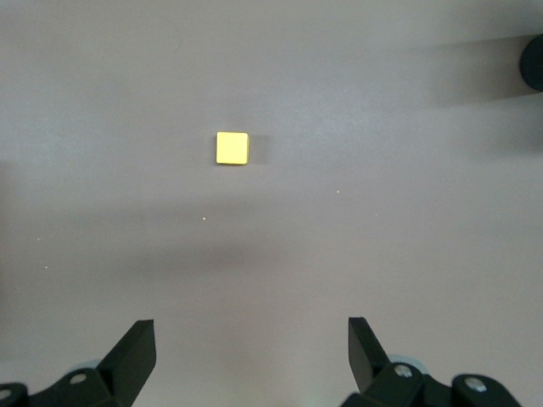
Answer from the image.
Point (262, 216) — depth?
59.9cm.
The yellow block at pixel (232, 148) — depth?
52.7cm.
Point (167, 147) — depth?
58.4cm.
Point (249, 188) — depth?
59.2cm.
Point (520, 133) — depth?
57.2cm.
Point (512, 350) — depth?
63.1cm.
